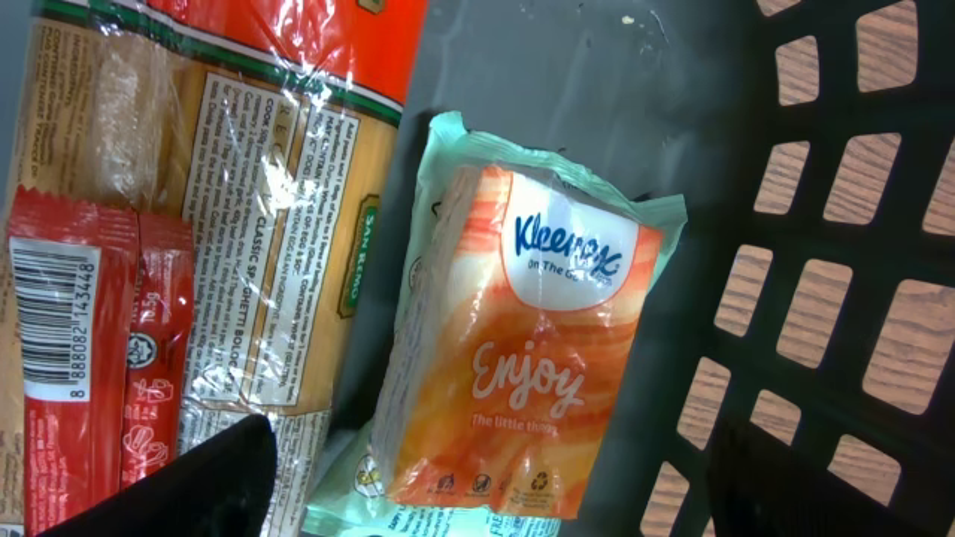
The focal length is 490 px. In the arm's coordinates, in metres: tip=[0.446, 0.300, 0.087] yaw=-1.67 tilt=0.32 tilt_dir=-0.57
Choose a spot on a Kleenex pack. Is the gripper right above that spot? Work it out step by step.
Kleenex pack: at (523, 343)
Where the gripper would land: (466, 415)
Gap right in the picture ~ 0.013 m
Gap up in the picture ~ 0.014 m
Picture right, in the arm's axes = (cos(yaw), sin(yaw)) = (cos(-1.67), sin(-1.67)) = (-0.099, -0.995)
Picture up, in the arm's axes = (-sin(yaw), cos(yaw)) = (0.995, -0.099)
Move = gap right * picture right + gap up * picture up = 0.013 * (-0.099, -0.995) + 0.014 * (0.995, -0.099) = (0.013, -0.014) m
New position = tip + move = (0.446, 0.300) + (0.013, -0.014) = (0.459, 0.286) m
Distance to move = sqrt(0.013**2 + (-0.014)**2) = 0.019 m
Lined up (within 0.02 m)? 0.019 < 0.02, so yes
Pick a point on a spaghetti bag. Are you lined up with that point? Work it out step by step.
Spaghetti bag: at (269, 194)
Where the gripper would land: (466, 415)
Gap right in the picture ~ -0.044 m
Gap up in the picture ~ 0.047 m
Picture right, in the arm's axes = (cos(yaw), sin(yaw)) = (cos(-1.67), sin(-1.67)) = (-0.099, -0.995)
Picture up, in the arm's axes = (-sin(yaw), cos(yaw)) = (0.995, -0.099)
Move = gap right * picture right + gap up * picture up = -0.044 * (-0.099, -0.995) + 0.047 * (0.995, -0.099) = (0.051, 0.039) m
New position = tip + move = (0.446, 0.300) + (0.051, 0.039) = (0.497, 0.339) m
Distance to move = sqrt(0.051**2 + 0.039**2) = 0.064 m
Lined up (within 0.02 m)? 0.064 >= 0.02, so no
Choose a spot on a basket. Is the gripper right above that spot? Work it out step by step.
Basket: at (836, 224)
Where the gripper would land: (466, 415)
Gap right in the picture ~ 0.094 m
Gap up in the picture ~ 0.041 m
Picture right, in the arm's axes = (cos(yaw), sin(yaw)) = (cos(-1.67), sin(-1.67)) = (-0.099, -0.995)
Picture up, in the arm's axes = (-sin(yaw), cos(yaw)) = (0.995, -0.099)
Move = gap right * picture right + gap up * picture up = 0.094 * (-0.099, -0.995) + 0.041 * (0.995, -0.099) = (0.031, -0.098) m
New position = tip + move = (0.446, 0.300) + (0.031, -0.098) = (0.477, 0.202) m
Distance to move = sqrt(0.031**2 + (-0.098)**2) = 0.103 m
Lined up (within 0.02 m)? 0.103 >= 0.02, so no
